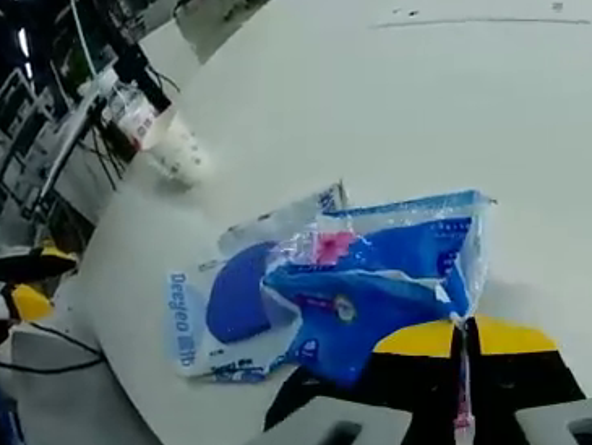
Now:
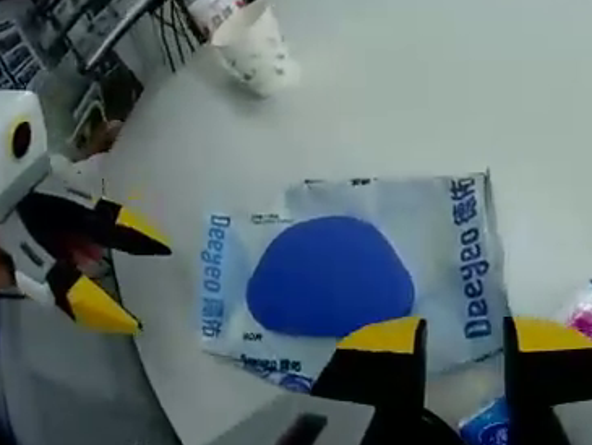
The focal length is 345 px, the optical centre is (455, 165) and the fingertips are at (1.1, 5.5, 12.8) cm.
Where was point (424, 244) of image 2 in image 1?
[310, 244]
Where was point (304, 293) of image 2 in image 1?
[243, 305]
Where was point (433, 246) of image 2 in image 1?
[316, 243]
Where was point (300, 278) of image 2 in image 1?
[241, 296]
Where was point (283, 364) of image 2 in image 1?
[240, 364]
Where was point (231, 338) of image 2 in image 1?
[202, 360]
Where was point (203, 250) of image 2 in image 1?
[170, 302]
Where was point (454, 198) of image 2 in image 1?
[322, 206]
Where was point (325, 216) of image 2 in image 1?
[246, 248]
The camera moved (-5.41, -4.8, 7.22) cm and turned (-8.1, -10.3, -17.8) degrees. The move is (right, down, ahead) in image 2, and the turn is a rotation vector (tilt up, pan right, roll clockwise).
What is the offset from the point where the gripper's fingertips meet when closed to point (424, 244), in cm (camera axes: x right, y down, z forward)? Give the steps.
Match in image 1: (310, 244)
Lens distortion: noticeable, but triangulation still works here
With the camera's turn undone = (310, 244) rotated by (8.1, 10.3, 17.8) degrees = (371, 156)
Shift in y = 156 - 244 = -88 px
Pixels from centre = 156 - 165 = -9 px
Depth = (focal length × move down - pixels from centre × move ahead) / shift = (345 × (-4.8) - (-9) × 7.22) / (-88) = (-1656 - (-64.98)) / (-88) = -1591.02 / (-88) = 18.1 cm
Right of the camera = (x - centre x) × depth / focal length = (424 - 455) × 18.1 / 345 = -1.6 cm
Down from the camera = (y - centre y) × depth / focal length = (244 - 165) × 18.1 / 345 = 4.1 cm
From the fingertips = (right, down, depth) - fingertips = (-1.6, 4.1, 18.1) - (1.1, 5.5, 12.8) = (-2.7, -1.4, 5.3) cm
Between the fingers? no
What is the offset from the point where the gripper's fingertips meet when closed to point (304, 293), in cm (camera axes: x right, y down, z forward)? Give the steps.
Match in image 1: (243, 305)
Lens distortion: noticeable, but triangulation still works here
With the camera's turn undone = (243, 305) rotated by (8.1, 10.3, 17.8) degrees = (304, 189)
Shift in y = 189 - 293 = -104 px
Pixels from centre = 189 - 165 = 24 px
Depth = (focal length × move down - pixels from centre × move ahead) / shift = (345 × (-4.8) - 24 × 7.22) / (-104) = (-1656 - 173.28) / (-104) = -1829.28 / (-104) = 17.6 cm
Right of the camera ≈ -8.8 cm
Down from the camera ≈ 7.4 cm
From the fingertips = (right, down, depth) - fingertips = (-8.8, 7.4, 17.6) - (1.1, 5.5, 12.8) = (-9.9, 1.9, 4.8) cm
Between the fingers? no
